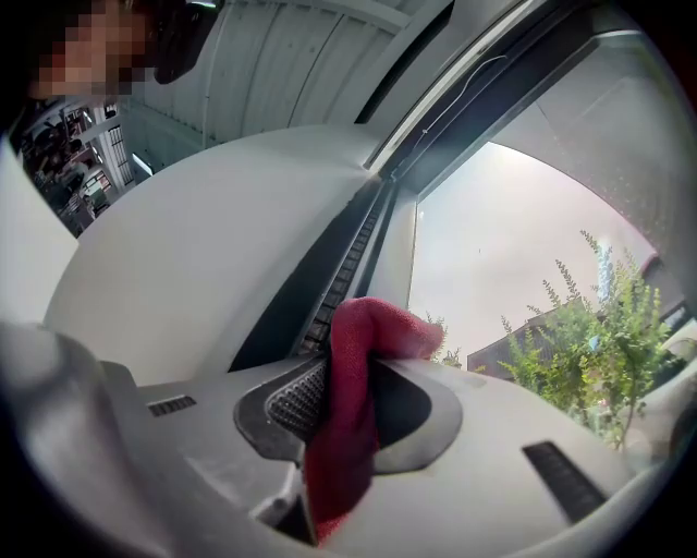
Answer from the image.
### Where along the depth axis is pixel x=273, y=137, counting from the camera?
A: 1.188 meters
B: 0.560 meters
C: 0.264 meters
C

### I need to know if the crumpled red cloth @ x=346, y=420 is closer than 0.04 meters to the camera.
A: Yes
B: No
B

### How far apart are the crumpled red cloth @ x=346, y=420 and pixel x=414, y=142 in real space, point to point?
A: 0.276 meters
B: 0.423 meters
B

### So is pixel x=288, y=129 further from the camera than 0.2 meters, would you say?
A: No
B: Yes
B

### Can you tell how far pixel x=243, y=322 is from the camera?
A: 0.527 meters
B: 0.063 meters
C: 0.259 meters
D: 0.127 meters
D

### Which of pixel x=320, y=425 and pixel x=271, y=207 is at the front, depth-wise?
A: pixel x=320, y=425
B: pixel x=271, y=207
A

